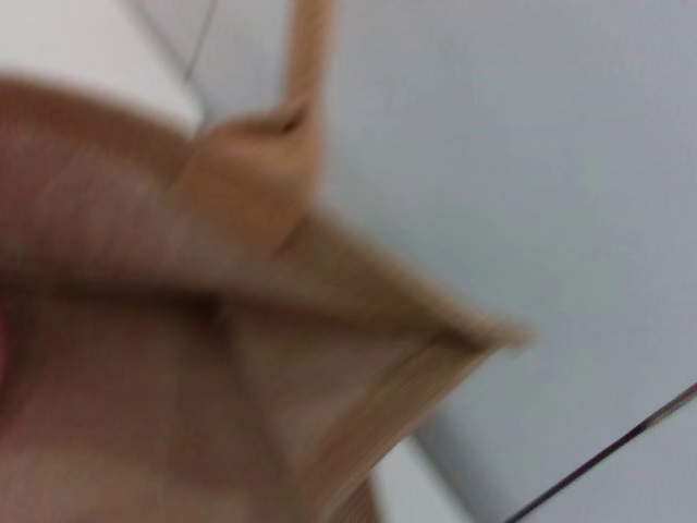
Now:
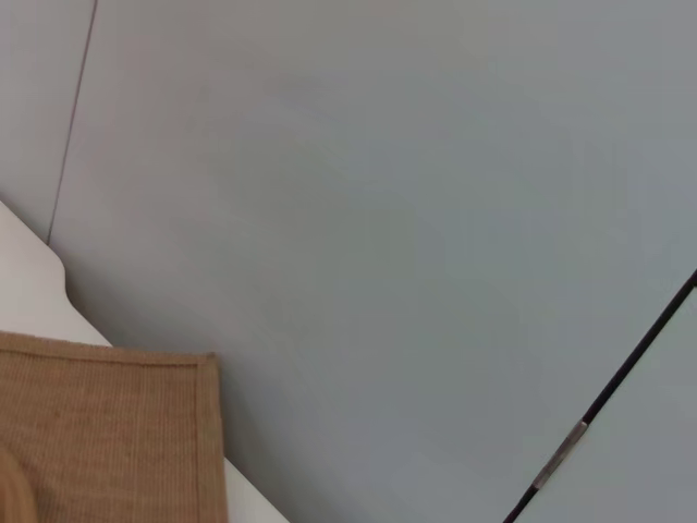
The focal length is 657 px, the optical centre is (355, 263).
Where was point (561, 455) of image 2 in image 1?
[675, 409]
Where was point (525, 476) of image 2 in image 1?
[630, 422]
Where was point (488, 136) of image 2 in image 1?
[669, 69]
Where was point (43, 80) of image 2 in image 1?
out of view
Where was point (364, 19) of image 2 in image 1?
out of view
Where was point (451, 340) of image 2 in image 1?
[579, 278]
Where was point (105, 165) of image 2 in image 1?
[236, 47]
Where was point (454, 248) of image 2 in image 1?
[603, 185]
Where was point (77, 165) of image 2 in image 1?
[208, 43]
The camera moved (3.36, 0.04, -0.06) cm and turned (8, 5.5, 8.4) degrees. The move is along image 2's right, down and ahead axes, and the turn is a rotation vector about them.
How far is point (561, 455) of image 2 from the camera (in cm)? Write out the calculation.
Match in image 1: (675, 409)
Lens distortion: small
Corrected for the turn = (675, 409) rotated by (-8, -5.5, -8.4) degrees = (634, 456)
Shift in x = 634 - 561 = 73 px
Pixels from centre = 634 - 355 = 279 px
Depth = (focal length * move right - pixels from centre * move ahead) / shift = (657 * 3.36 - 279 * (-0.06)) / 73 = (2207.52 - (-16.74)) / 73 = 2224.26 / 73 = 30.5 cm
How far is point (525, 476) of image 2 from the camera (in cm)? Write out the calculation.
Match in image 1: (630, 422)
Lens distortion: small
Corrected for the turn = (630, 422) rotated by (-8, -5.5, -8.4) degrees = (595, 477)
Shift in x = 595 - 525 = 70 px
Pixels from centre = 595 - 355 = 240 px
Depth = (focal length * move right - pixels from centre * move ahead) / shift = (657 * 3.36 - 240 * (-0.06)) / 70 = (2207.52 - (-14.4)) / 70 = 2221.92 / 70 = 31.7 cm
